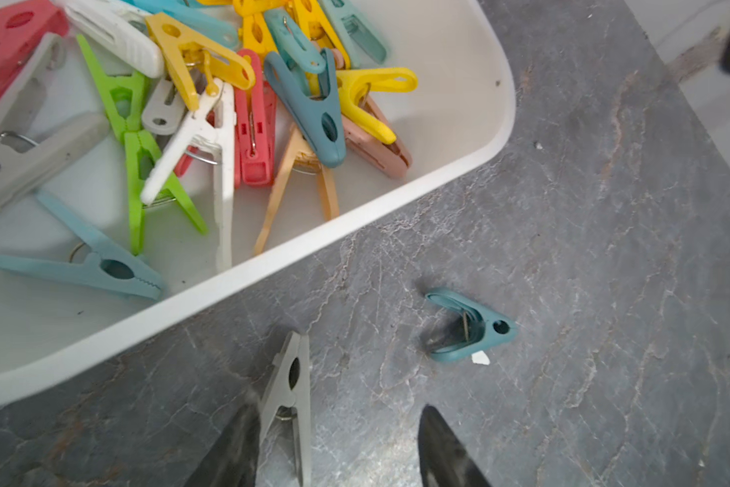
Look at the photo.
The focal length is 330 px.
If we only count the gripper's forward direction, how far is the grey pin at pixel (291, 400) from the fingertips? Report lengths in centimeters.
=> 3.5 cm.
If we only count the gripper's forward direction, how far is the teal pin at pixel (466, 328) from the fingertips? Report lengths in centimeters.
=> 7.4 cm.
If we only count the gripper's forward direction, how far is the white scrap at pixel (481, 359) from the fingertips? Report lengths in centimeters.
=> 7.3 cm.
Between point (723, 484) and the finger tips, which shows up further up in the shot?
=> The finger tips.
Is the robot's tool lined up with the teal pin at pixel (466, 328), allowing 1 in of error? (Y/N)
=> N.
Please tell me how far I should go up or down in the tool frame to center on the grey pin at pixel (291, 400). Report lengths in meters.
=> Down by 0.038 m.
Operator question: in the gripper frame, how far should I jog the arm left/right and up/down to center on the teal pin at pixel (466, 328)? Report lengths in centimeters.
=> Right by 7.0 cm and down by 3.6 cm.
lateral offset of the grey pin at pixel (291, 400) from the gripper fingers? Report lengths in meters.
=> Left by 0.019 m.
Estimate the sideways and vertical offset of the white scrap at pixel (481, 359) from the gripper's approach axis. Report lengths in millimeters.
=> Right by 81 mm and down by 56 mm.
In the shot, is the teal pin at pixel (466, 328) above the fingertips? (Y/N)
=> Y.
